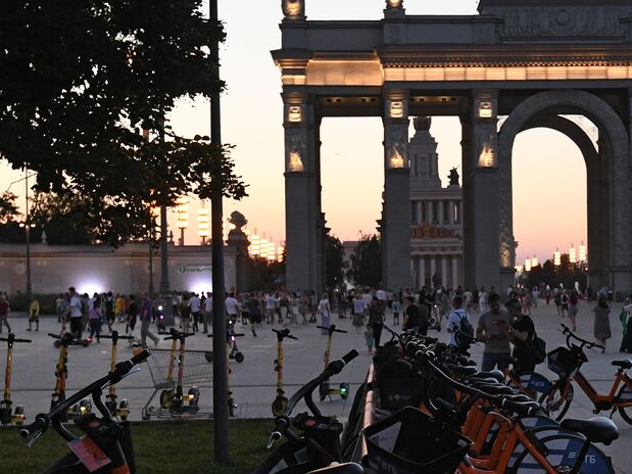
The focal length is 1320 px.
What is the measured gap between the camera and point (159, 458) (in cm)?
1339

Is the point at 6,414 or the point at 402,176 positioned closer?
the point at 6,414

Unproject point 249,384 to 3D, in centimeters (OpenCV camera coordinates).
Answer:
(-118, 264, 2371)

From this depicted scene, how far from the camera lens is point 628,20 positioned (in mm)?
76137

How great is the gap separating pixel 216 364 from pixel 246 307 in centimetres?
4513

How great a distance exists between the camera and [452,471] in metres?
6.30

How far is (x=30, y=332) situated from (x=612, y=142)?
35946 mm

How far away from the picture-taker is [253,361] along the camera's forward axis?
31.4 metres

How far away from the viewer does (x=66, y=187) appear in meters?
11.4

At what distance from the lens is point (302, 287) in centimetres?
7628

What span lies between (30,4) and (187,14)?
67.2 inches

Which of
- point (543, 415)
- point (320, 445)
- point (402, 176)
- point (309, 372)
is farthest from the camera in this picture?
point (402, 176)

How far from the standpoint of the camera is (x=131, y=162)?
10785mm

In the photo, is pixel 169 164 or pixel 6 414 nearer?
pixel 169 164

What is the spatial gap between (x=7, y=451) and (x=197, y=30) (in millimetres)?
5634

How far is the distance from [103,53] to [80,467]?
4.99m

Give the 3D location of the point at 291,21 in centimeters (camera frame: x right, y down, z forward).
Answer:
(-134, -1238, 7761)

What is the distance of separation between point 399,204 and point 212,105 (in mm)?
62783

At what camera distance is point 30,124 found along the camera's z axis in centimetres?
1013

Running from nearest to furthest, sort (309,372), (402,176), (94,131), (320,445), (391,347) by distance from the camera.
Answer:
(320,445) < (94,131) < (391,347) < (309,372) < (402,176)

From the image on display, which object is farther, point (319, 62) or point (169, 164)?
point (319, 62)

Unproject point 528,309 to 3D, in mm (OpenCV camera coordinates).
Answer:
(10557, 3563, 64970)

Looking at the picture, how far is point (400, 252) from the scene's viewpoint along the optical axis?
248ft
